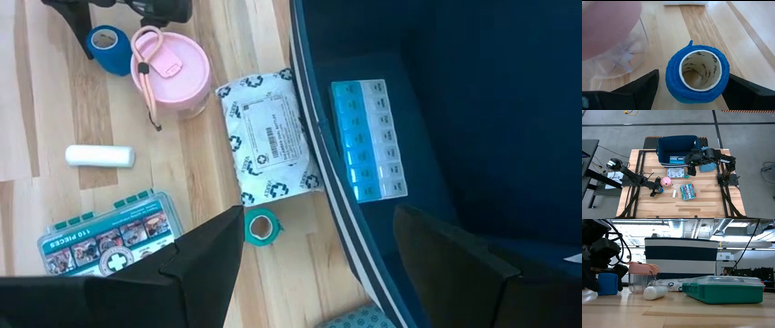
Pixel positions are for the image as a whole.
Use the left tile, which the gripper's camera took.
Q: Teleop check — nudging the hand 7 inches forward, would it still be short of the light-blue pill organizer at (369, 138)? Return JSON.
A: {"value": true}
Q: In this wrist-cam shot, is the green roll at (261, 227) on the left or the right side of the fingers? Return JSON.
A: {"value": "left"}
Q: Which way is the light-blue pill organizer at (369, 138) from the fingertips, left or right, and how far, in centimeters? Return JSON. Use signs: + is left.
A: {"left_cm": -10.5}
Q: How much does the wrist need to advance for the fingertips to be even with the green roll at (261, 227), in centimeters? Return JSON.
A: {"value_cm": 23.6}
